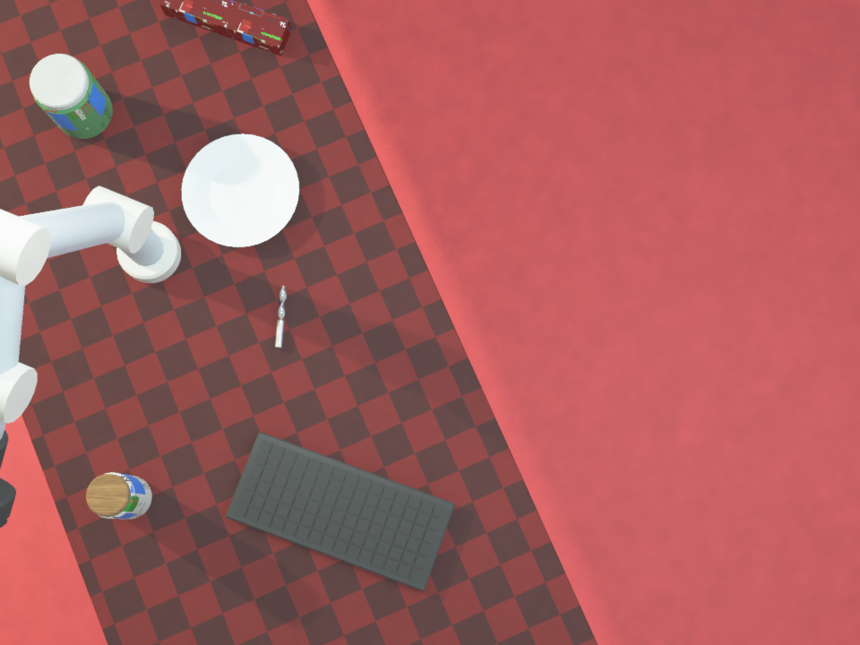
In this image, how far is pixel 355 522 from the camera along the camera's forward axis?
62.07 inches

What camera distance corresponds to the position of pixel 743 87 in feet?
8.208

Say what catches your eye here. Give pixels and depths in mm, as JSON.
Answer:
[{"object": "keyboard", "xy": [340, 511], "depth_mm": 1582}]

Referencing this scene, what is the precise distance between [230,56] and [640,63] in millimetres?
1125

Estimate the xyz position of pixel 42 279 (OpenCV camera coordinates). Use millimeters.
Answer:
(-576, -63, 1657)

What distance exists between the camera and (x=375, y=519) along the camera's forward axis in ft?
5.176

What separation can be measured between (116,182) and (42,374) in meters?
0.307

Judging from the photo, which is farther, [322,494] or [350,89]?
[350,89]

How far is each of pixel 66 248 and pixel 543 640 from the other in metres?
0.833

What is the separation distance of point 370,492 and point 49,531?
103.8 cm

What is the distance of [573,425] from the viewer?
2363 millimetres

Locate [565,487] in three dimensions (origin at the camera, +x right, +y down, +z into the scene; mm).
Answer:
(285, 347, 2340)

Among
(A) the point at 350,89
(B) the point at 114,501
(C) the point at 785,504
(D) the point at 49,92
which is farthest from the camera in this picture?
(A) the point at 350,89

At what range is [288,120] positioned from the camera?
1.703 meters

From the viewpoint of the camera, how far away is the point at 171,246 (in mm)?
1630

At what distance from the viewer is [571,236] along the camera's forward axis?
2438mm

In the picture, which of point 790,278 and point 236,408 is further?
point 790,278

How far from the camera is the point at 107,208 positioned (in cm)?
140.7
